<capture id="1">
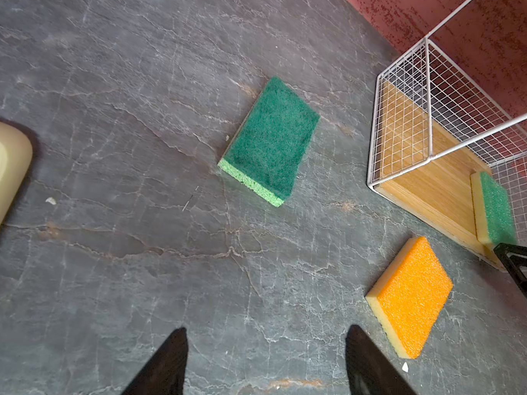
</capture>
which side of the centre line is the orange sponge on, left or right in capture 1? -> right
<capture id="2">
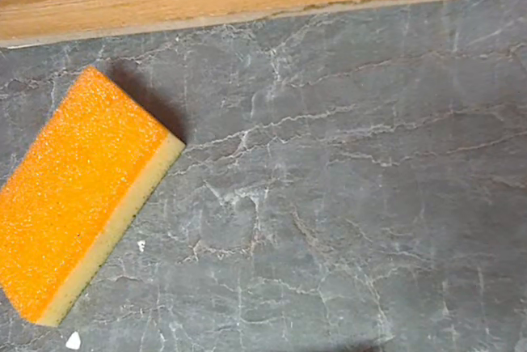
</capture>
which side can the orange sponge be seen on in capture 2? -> left
